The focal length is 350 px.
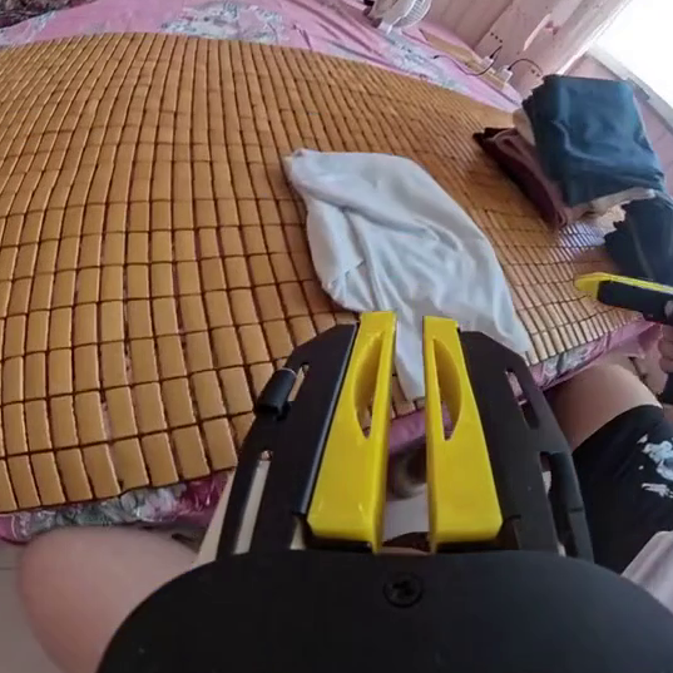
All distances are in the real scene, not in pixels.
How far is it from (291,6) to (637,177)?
109.7 cm

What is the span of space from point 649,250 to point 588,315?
10.67 inches

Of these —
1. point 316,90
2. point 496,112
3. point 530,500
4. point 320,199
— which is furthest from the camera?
point 496,112

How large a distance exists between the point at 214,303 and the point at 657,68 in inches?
86.65

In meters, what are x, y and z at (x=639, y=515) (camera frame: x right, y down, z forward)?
(0.277, 0.184, 0.228)

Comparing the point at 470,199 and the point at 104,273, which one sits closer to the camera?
the point at 104,273

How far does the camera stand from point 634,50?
96.8cm

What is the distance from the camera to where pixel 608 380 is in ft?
1.19

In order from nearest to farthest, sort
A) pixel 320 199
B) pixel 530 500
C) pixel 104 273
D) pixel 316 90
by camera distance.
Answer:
pixel 530 500, pixel 104 273, pixel 320 199, pixel 316 90

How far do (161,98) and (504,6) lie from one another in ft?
7.01

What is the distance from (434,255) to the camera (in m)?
0.40

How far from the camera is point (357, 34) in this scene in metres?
0.83

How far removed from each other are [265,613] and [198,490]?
23.2 cm

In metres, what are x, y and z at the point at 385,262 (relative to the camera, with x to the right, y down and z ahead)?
(0.053, -0.083, 0.387)

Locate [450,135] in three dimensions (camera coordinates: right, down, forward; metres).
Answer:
(0.223, -0.421, 0.632)

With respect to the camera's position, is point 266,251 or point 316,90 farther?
point 316,90

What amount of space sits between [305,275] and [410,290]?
0.12 m

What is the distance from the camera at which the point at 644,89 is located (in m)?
0.97

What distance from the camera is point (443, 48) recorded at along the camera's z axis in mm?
1080

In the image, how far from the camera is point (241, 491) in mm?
73

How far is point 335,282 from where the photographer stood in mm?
342

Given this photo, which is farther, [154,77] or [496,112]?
[496,112]

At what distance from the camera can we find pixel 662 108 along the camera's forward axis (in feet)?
3.02
